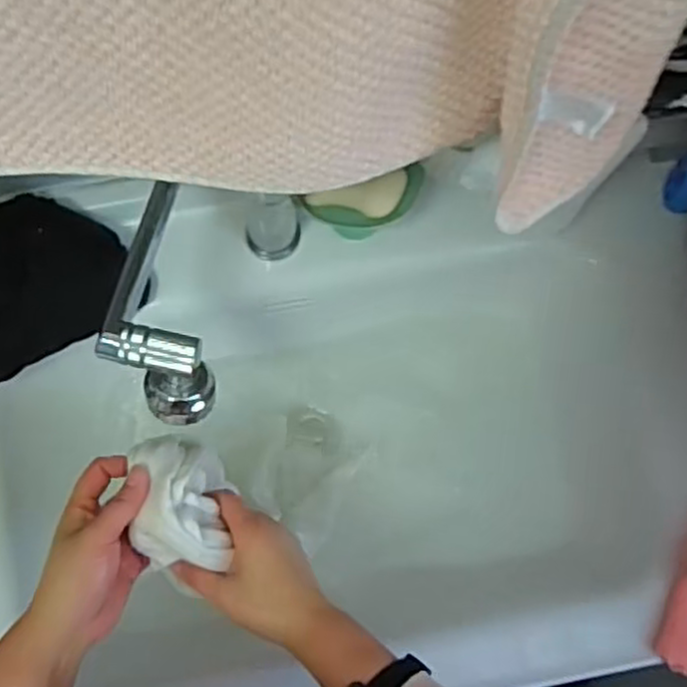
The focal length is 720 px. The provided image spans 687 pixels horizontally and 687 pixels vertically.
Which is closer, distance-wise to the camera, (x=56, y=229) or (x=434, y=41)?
(x=434, y=41)

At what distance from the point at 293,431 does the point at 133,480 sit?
27.9 centimetres

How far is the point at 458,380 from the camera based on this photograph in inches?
30.35

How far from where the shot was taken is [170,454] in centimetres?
52.2

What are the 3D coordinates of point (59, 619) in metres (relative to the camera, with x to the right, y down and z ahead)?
(-0.187, 0.181, 0.439)

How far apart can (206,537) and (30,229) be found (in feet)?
1.010

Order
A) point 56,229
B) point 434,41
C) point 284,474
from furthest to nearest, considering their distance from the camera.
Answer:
point 284,474, point 56,229, point 434,41

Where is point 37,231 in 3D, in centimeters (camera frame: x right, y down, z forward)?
(-26.0, -8.9, 61.6)

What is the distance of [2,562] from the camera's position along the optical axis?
0.625 m

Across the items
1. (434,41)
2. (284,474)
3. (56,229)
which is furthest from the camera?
(284,474)

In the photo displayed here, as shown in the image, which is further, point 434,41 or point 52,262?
point 52,262

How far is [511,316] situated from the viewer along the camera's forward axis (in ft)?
2.451

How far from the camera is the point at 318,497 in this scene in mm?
701

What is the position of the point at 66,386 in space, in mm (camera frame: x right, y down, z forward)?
(-278, 47, 705)

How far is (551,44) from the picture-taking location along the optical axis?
27.3 cm

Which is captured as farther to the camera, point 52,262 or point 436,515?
point 436,515

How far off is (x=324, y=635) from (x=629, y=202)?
1.619ft

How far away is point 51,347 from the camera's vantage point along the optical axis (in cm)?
63.2

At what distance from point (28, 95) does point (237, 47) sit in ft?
0.310

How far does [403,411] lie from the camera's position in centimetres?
78.8

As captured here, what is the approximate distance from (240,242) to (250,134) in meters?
0.390

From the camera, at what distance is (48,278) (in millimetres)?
624

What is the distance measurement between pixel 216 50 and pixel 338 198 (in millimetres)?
354
